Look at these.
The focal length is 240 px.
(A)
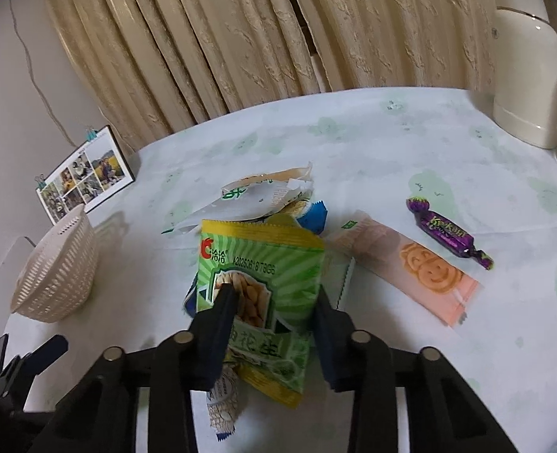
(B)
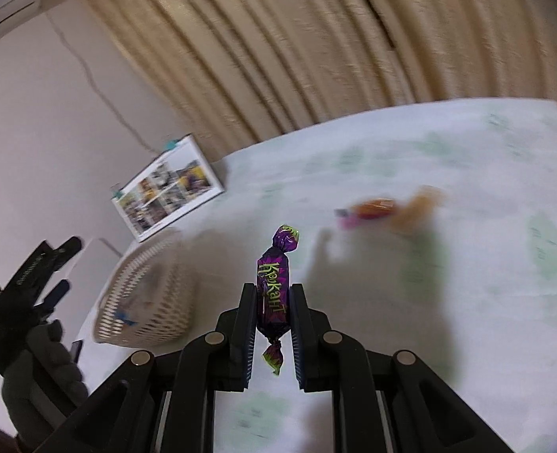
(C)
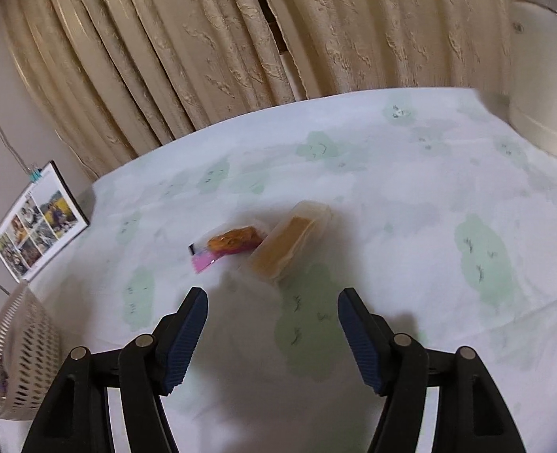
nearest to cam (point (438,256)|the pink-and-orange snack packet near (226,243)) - Point (438,256).
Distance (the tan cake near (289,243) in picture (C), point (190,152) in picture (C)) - 10 inches.
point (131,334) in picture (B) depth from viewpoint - 8 inches.
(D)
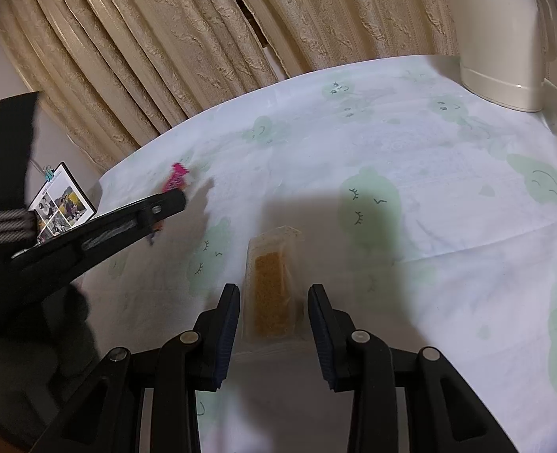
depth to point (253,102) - 13 inches.
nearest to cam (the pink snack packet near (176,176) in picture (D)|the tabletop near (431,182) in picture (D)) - The tabletop.
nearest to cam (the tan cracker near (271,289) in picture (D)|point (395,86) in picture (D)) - The tan cracker near (271,289) in picture (D).
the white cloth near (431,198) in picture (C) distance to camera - 6 inches.
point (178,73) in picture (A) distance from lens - 29 inches.
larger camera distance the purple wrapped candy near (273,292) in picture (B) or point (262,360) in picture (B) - Point (262,360) in picture (B).
